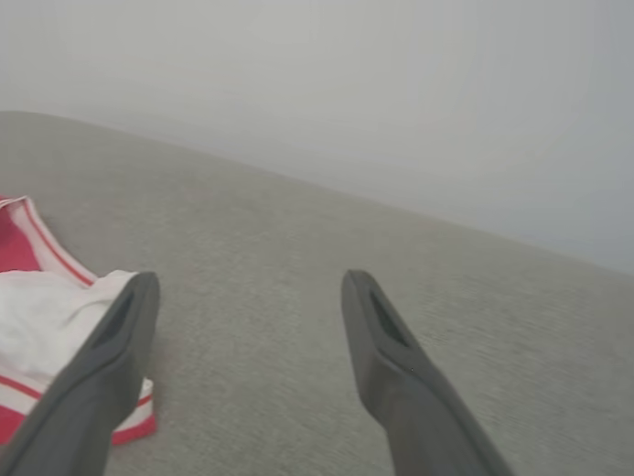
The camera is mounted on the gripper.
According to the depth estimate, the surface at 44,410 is 6.4 centimeters from the camera.
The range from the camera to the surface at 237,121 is 59.0 centimeters.
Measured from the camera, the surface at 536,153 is 48.9 centimeters away.
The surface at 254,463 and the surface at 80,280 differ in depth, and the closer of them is the surface at 254,463.
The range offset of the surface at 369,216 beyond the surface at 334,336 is 11.5 centimeters.
